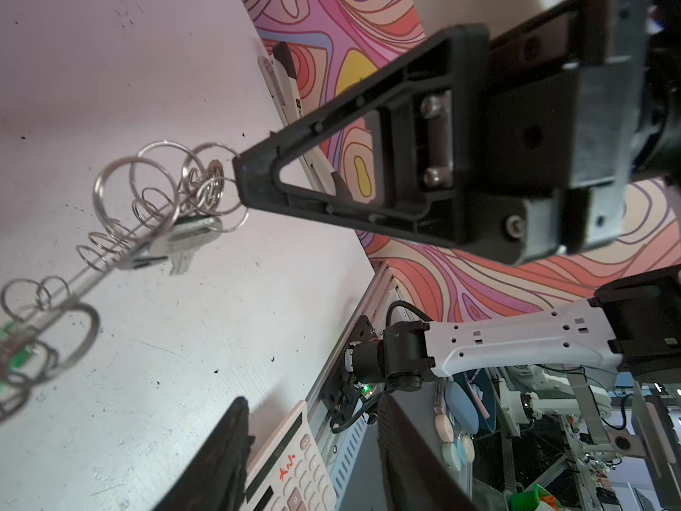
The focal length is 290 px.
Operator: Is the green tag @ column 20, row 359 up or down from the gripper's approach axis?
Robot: Down
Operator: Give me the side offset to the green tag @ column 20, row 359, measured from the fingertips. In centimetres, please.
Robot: 21.1 cm left
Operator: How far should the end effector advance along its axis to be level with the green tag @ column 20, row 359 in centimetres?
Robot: Approx. 9.3 cm
